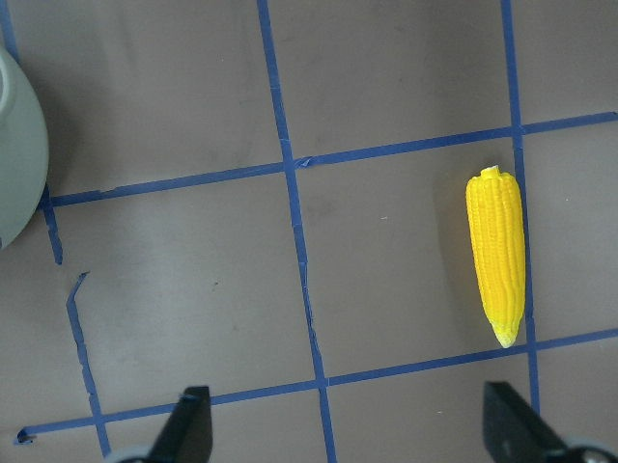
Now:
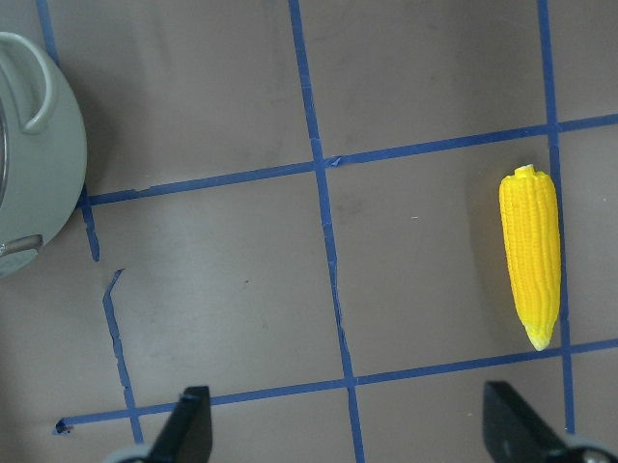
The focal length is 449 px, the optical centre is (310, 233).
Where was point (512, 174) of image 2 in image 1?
[478, 175]
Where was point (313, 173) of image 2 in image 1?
[282, 173]
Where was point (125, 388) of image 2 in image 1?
[90, 394]
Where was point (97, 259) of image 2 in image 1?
[59, 263]
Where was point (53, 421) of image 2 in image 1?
[14, 430]
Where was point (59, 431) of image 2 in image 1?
[21, 441]
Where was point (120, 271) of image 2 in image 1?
[84, 274]
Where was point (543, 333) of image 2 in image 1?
[509, 330]
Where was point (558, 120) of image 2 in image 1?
[522, 122]
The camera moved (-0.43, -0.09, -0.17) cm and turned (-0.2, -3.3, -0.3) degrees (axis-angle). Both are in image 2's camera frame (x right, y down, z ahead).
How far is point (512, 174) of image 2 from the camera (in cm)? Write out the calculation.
Same point in image 1: (478, 175)
Lens distortion: small
Without the rotation = (478, 175) rotated by (0.2, 3.3, 0.3) degrees = (509, 173)
Disparity in x = 509 - 512 = -3 px, too small to triangulate
Depth ≈ 45.6 cm
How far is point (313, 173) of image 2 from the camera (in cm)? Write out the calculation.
Same point in image 1: (282, 173)
Lens distortion: small
Without the rotation = (282, 173) rotated by (0.2, 3.3, 0.3) degrees = (308, 171)
Disparity in x = 308 - 313 = -5 px, too small to triangulate
Depth ≈ 45.7 cm
